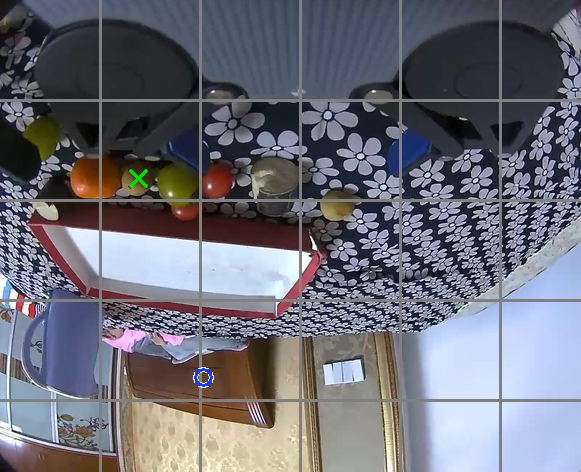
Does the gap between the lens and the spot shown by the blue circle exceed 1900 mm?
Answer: No
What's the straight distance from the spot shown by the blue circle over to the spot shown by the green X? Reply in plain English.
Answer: The real-world distance between the spot shown by the blue circle and the spot shown by the green X is approximately 1486 mm.
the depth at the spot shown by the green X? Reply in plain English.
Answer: The photo places the spot shown by the green X at a depth of 173 mm.
